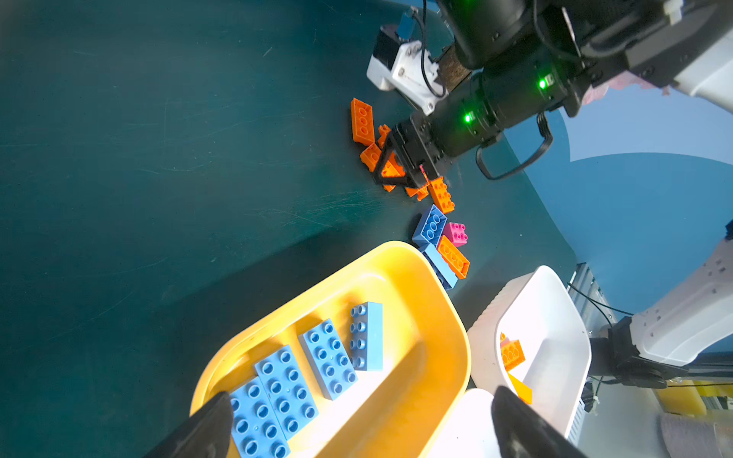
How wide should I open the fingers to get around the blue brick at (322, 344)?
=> The blue brick at (322, 344): about 35 mm.
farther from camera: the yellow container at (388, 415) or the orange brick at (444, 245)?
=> I think the orange brick.
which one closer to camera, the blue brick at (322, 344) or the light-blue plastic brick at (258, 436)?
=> The closer one is the light-blue plastic brick.
